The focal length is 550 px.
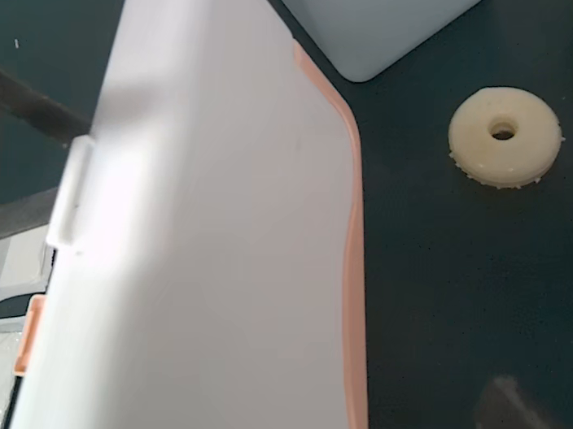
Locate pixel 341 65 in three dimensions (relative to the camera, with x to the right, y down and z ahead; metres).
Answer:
(0.045, -0.118, 0.458)

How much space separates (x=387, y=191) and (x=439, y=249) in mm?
55

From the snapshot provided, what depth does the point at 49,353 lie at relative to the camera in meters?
0.137

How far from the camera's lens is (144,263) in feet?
0.474

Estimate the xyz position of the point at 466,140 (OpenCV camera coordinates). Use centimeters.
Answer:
(12.3, -5.1, 40.0)

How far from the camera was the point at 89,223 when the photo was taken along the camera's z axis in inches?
5.77

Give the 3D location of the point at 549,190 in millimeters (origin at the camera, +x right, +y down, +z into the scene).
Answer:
(174, -19, 401)

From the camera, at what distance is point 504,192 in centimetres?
41.0

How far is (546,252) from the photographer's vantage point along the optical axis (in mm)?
389

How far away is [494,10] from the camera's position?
0.465 metres

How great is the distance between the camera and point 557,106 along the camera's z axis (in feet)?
1.375

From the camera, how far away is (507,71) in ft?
1.447

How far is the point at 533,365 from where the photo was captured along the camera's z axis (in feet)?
1.214

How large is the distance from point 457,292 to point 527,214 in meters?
0.069
